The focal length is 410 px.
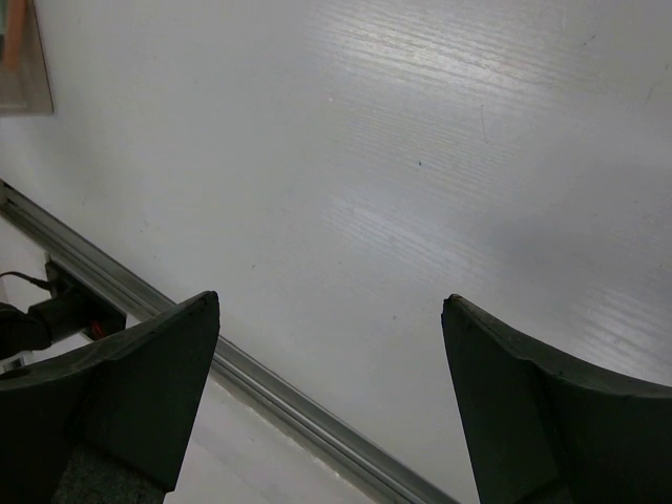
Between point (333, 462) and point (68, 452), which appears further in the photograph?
point (333, 462)

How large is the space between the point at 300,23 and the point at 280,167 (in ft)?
0.342

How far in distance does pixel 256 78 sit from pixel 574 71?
21.8 centimetres

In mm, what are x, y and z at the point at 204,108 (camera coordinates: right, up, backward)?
(-122, 121, -355)

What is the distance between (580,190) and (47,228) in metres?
0.709

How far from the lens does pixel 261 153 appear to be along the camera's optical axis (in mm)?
336

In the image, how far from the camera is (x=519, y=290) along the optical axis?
257mm

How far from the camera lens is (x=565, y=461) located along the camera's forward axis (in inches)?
2.59

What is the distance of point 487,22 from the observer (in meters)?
0.220

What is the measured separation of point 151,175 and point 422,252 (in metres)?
0.303

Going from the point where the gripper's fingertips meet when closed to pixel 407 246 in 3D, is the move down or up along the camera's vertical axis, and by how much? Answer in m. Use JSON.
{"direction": "up", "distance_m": 0.021}

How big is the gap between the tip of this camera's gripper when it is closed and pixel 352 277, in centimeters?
17.7

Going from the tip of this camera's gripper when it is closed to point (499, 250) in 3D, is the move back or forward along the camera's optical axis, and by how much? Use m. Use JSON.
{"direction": "forward", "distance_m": 0.107}

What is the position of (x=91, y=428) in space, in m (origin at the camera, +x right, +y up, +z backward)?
(-0.047, -0.033, -0.076)

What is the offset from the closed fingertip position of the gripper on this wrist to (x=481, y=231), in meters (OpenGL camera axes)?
(0.091, 0.030, -0.109)

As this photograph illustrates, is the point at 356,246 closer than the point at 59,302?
Yes

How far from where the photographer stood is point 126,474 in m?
0.087

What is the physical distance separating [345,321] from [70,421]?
0.280 meters

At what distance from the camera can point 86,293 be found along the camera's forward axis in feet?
1.930

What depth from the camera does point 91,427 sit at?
76 mm

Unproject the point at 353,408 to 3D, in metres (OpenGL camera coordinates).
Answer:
(0.007, -0.145, -0.374)

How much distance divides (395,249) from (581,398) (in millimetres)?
237

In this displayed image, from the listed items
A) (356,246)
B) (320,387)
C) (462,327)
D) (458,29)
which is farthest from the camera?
(320,387)

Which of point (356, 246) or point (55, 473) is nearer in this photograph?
point (55, 473)

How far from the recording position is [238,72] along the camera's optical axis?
323 millimetres

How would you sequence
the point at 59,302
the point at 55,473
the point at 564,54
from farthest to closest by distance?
the point at 59,302 → the point at 564,54 → the point at 55,473

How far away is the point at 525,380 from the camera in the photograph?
3.14 inches
